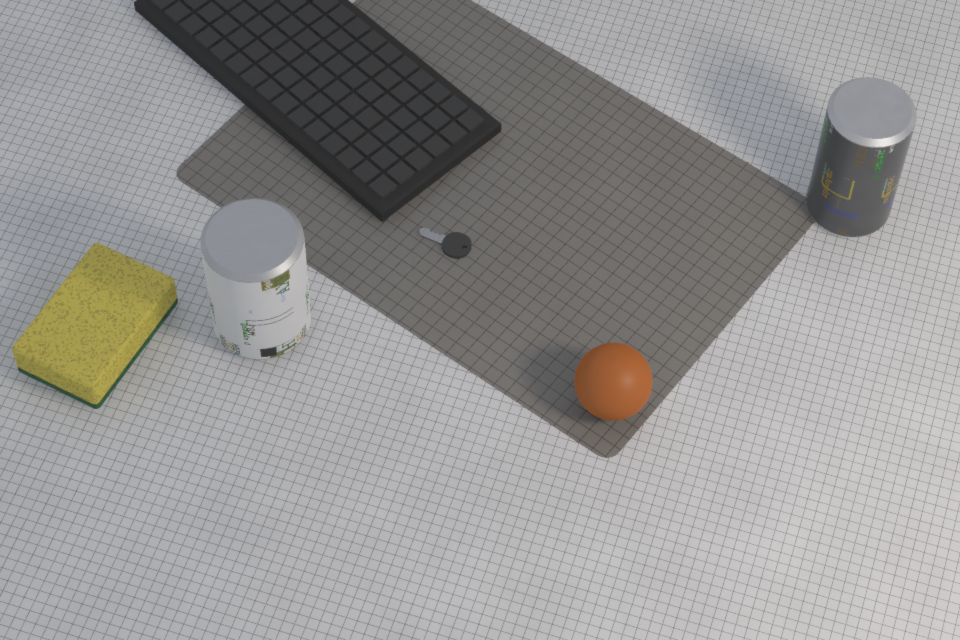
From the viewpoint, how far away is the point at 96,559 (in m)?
1.553

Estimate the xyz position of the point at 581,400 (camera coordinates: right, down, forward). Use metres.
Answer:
(0.074, 0.058, 1.598)

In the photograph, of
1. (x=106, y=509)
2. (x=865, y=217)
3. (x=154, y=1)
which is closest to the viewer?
(x=106, y=509)

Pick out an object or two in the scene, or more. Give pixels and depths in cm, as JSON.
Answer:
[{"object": "sponge", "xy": [95, 325], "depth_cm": 162.4}, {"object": "ball", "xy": [613, 381], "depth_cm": 157.8}]

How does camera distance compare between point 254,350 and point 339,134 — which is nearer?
point 254,350

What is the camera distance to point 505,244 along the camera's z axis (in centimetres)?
170.7

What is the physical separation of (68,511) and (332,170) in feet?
1.136

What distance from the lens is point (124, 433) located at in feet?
5.281

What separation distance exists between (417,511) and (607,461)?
5.66 inches

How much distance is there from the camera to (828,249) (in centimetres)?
170.9

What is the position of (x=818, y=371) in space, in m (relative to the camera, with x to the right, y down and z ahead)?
(0.253, 0.038, 1.648)

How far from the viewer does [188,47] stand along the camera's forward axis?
70.69 inches

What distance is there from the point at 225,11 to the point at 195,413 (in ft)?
1.238

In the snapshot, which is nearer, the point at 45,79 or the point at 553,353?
the point at 553,353

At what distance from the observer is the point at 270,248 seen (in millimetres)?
1568

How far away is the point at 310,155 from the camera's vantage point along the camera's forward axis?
5.710 ft

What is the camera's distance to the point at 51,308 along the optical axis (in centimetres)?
163.2

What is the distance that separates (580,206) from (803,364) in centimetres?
21.8
